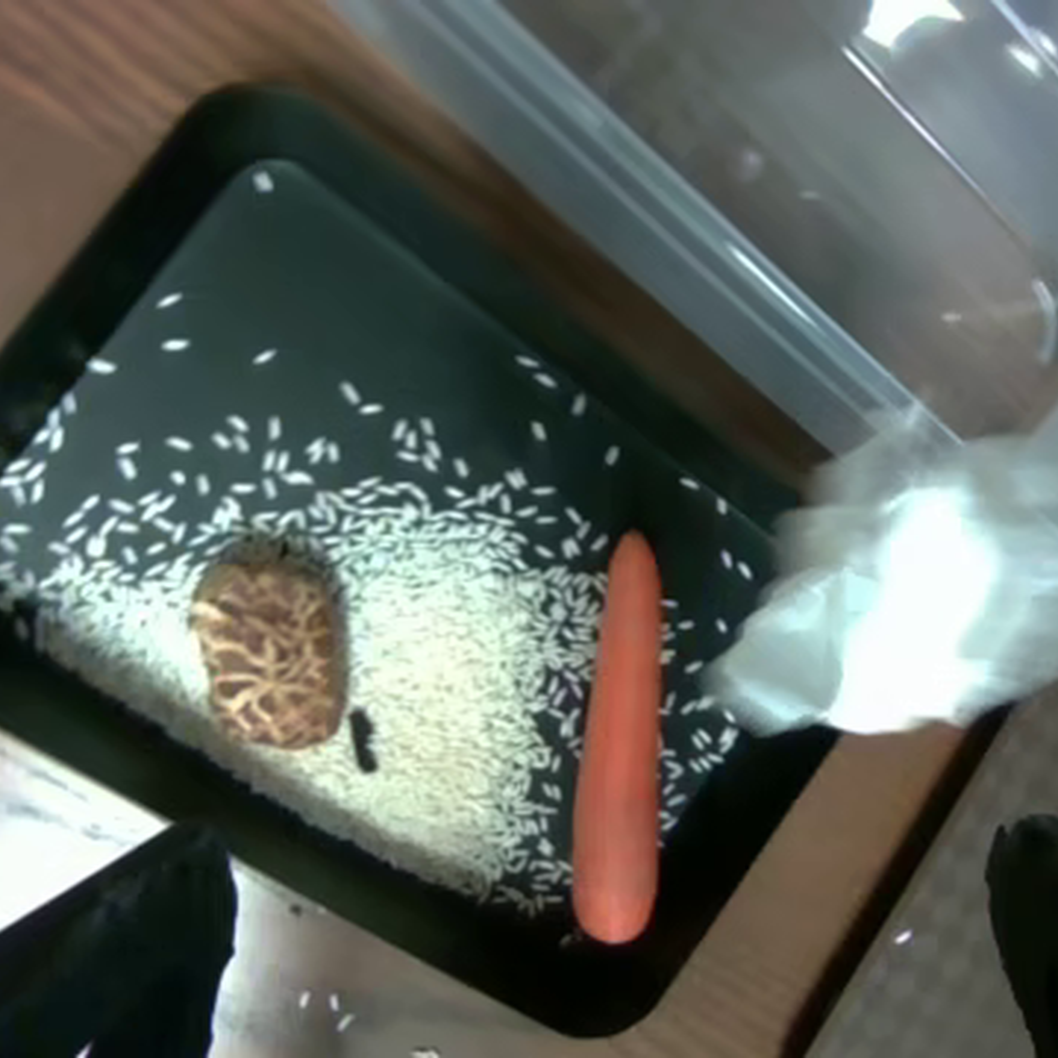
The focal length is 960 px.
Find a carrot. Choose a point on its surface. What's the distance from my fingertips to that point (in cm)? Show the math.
Where the fingertips would meet: pixel (605, 868), depth ~ 9.5 cm
Carrot: pixel (618, 792), depth ~ 32.0 cm
Forward = object depth - fingertip depth = 32.0 - 9.5 = 22.5 cm
Right of the fingertips ~ 0.2 cm
Down from the fingertips ~ 5.4 cm
Total distance = sqrt(forward**2 + right**2 + down**2) = sqrt(22.5**2 + 0.2**2 + 5.4**2) = 23.1 cm
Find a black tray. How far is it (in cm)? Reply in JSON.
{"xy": [586, 985], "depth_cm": 33.3}
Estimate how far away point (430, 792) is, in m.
0.32
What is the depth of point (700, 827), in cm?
35.1
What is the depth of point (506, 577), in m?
0.33
